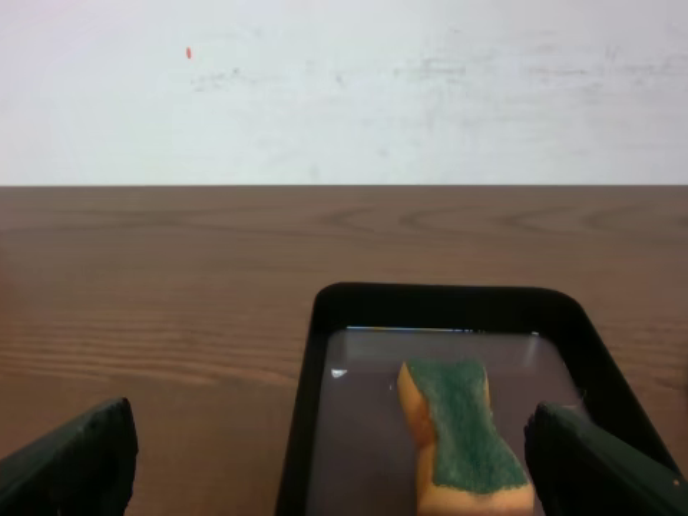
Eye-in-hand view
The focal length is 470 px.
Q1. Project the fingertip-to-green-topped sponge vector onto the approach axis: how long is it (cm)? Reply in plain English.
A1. 8.4 cm from the fingertips.

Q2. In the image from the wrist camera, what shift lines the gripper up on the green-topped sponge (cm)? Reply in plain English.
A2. About 7.0 cm right and 12.4 cm down.

